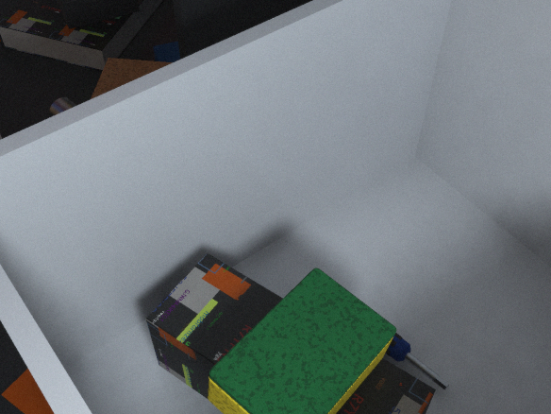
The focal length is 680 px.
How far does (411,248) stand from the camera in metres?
0.587

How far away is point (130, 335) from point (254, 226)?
13.0 cm

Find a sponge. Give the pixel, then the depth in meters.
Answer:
(299, 366), 0.391 meters

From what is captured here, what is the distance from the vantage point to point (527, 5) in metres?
0.470

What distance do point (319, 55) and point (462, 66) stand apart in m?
0.146

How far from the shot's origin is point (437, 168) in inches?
25.10

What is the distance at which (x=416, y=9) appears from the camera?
50.4cm

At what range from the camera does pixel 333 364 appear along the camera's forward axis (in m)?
0.394

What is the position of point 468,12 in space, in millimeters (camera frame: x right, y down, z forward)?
(146, -147, 517)

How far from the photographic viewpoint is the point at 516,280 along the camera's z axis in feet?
1.856

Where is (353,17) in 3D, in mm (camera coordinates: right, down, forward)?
(53, -128, 463)

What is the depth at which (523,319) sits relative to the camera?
54.1cm

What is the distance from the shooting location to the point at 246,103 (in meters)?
0.451
